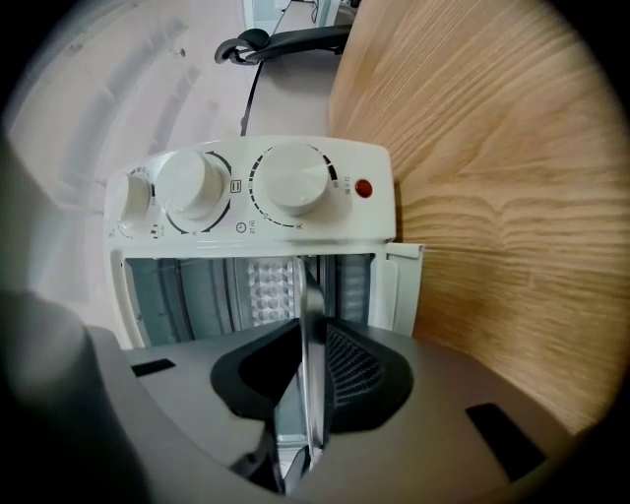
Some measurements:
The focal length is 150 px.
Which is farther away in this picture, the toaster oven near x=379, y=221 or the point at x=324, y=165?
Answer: The toaster oven near x=379, y=221.
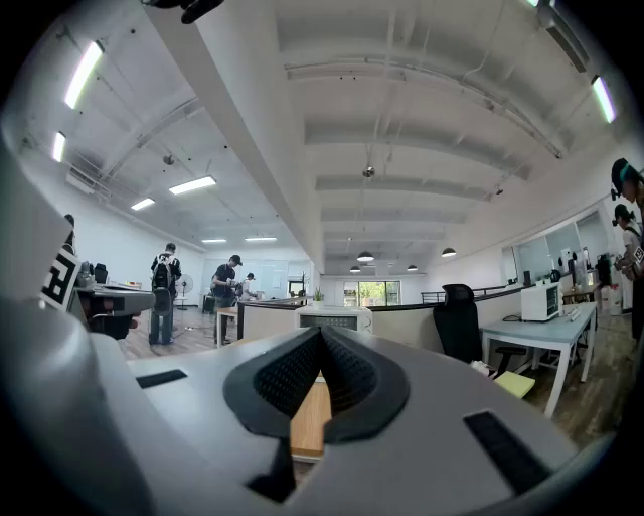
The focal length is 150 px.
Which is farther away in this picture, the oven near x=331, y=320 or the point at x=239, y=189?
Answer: The point at x=239, y=189.
